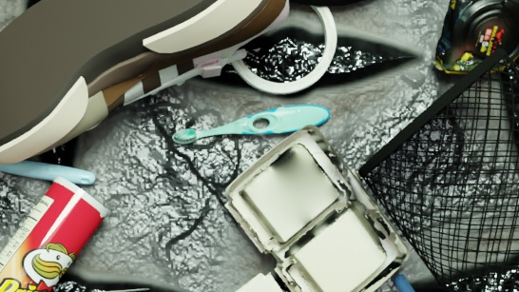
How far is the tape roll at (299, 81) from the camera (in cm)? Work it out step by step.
Endpoints: (240, 77), (334, 19)
Physical size ≈ 9.3 cm
Size in the image = √((334 - 240)² + (77 - 19)²) = 110 px
Focal length ≈ 870 px
Depth = focal length · physical size / size in the image = 870 · 9.3 / 110 = 73.6 cm
